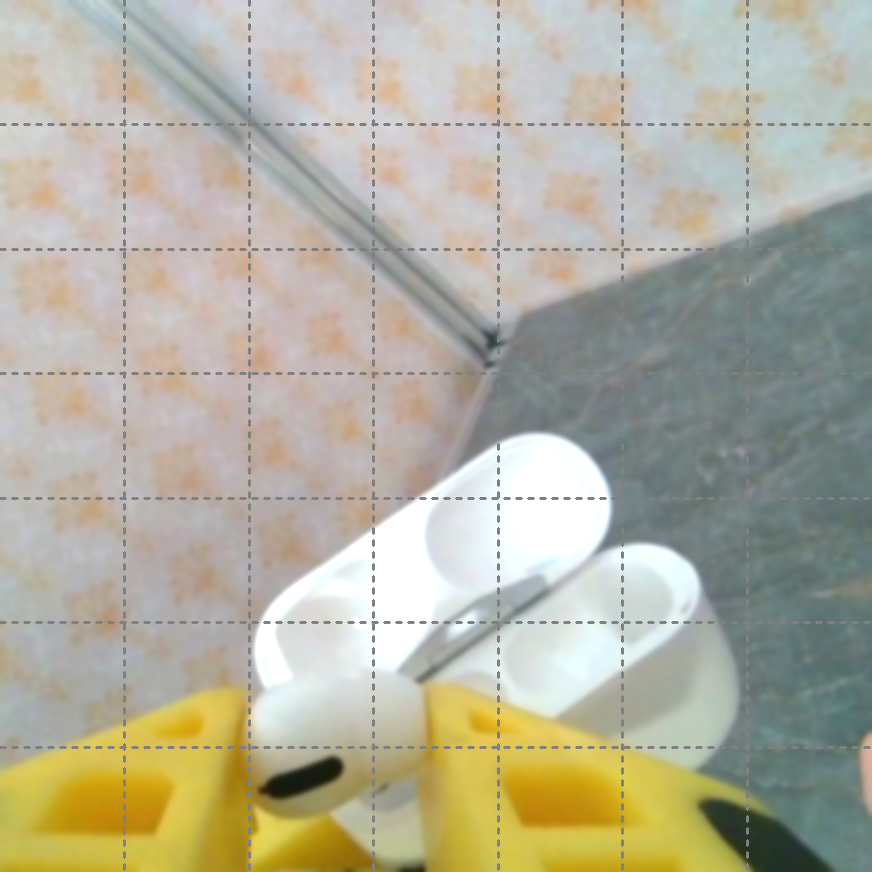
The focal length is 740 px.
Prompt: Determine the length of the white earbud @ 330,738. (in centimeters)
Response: 2.0

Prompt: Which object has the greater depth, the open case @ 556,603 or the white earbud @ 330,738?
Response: open case

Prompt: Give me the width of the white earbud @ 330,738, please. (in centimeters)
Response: 1.4

